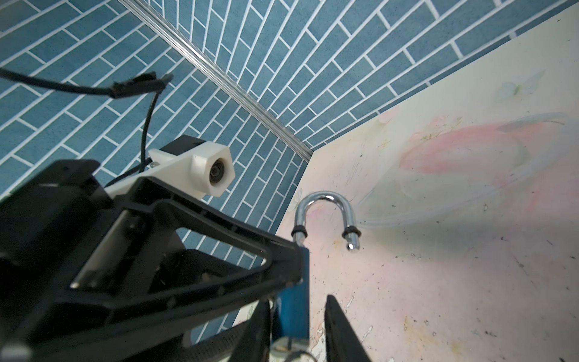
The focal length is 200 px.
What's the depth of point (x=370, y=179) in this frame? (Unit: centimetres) Roughly 40.2 cm.
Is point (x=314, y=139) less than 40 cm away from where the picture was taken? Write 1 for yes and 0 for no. 0
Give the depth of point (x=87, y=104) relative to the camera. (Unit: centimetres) Roughly 49.1 cm.
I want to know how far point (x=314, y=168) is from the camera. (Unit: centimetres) Roughly 65.6 cm.
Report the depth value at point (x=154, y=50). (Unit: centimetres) Roughly 58.7 cm.
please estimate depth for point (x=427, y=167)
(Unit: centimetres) Roughly 30.8 cm.
